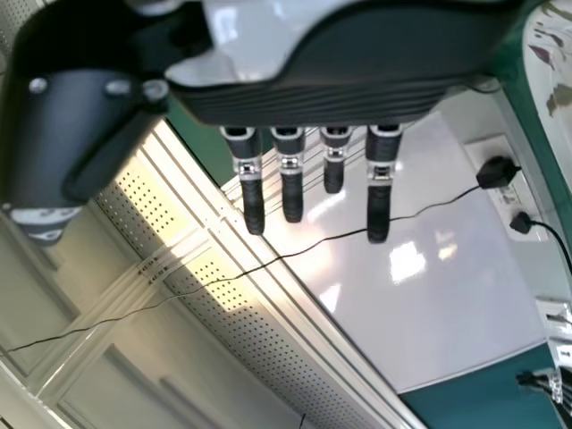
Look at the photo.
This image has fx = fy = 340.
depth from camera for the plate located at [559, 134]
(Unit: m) 0.28 m
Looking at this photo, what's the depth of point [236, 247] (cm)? 81 cm
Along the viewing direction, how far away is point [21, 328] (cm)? 55 cm
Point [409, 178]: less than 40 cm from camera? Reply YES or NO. NO
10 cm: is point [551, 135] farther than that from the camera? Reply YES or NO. YES
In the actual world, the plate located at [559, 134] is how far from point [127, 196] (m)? 0.93 m
